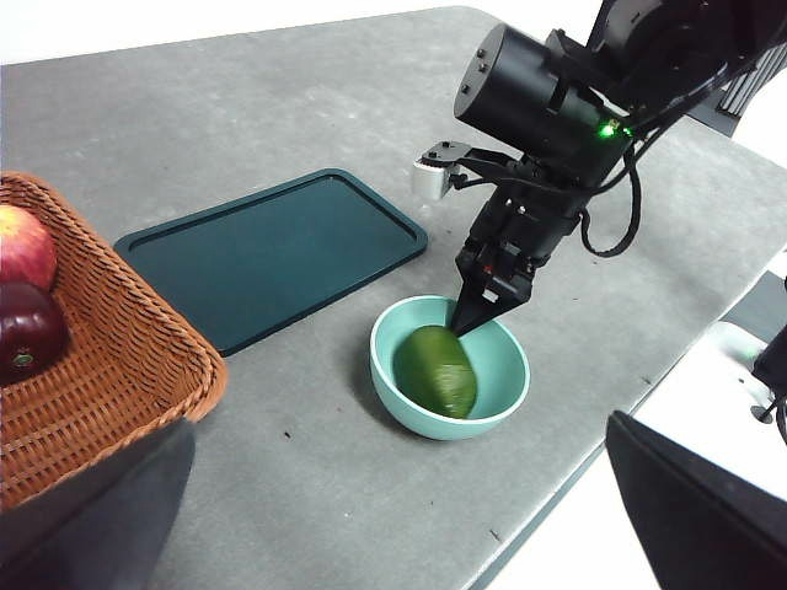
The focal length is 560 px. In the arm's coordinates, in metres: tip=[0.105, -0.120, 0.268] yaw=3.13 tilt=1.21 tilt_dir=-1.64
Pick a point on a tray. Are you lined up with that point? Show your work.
Tray: at (273, 252)
Where the gripper would land if lowered vertically: below the image
Gap right in the image ≈ -0.091 m
Gap up in the image ≈ 0.354 m
Image right, in the arm's axes = (cos(yaw), sin(yaw)) = (cos(3.13), sin(3.13)) = (-1.000, 0.012)
Image up, in the arm's axes = (-sin(yaw), cos(yaw)) = (-0.012, -1.000)
Move = gap right × image right + gap up × image up = -0.091 × (-1.000, 0.012) + 0.354 × (-0.012, -1.000) = (0.087, -0.355) m
Goal = tip + move = (0.105, -0.120) + (0.087, -0.355) = (0.192, -0.475) m
Length of the move = √(0.087² + (-0.355)²) = 0.366 m
Lined up (within 0.02 m)? 0.366 ≥ 0.02, so no
